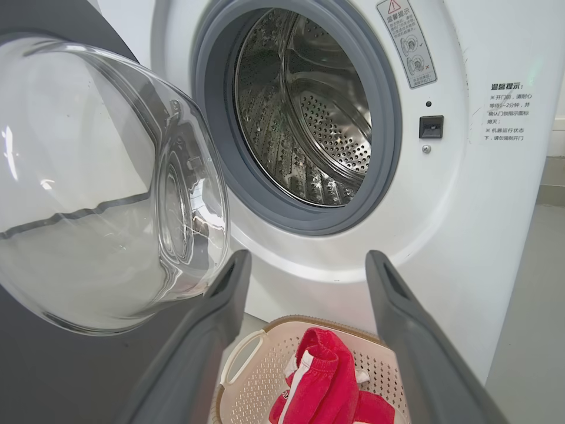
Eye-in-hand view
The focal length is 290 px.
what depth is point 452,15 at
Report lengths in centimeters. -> 21.8
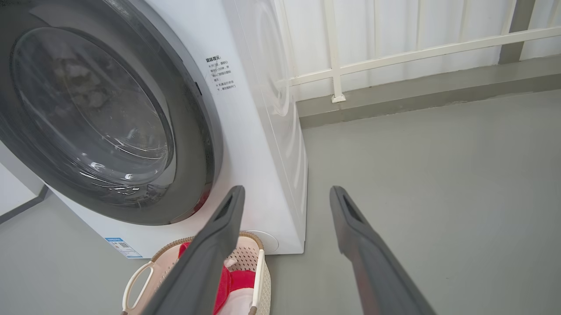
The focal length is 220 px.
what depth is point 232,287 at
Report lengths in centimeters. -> 46.3
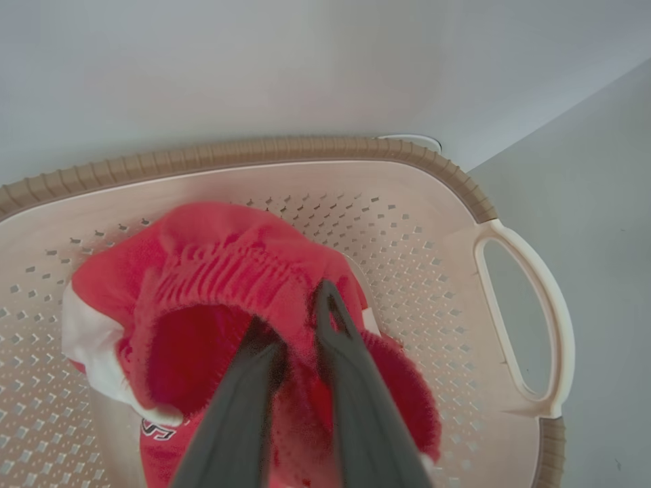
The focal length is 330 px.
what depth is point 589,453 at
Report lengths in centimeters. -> 36.9
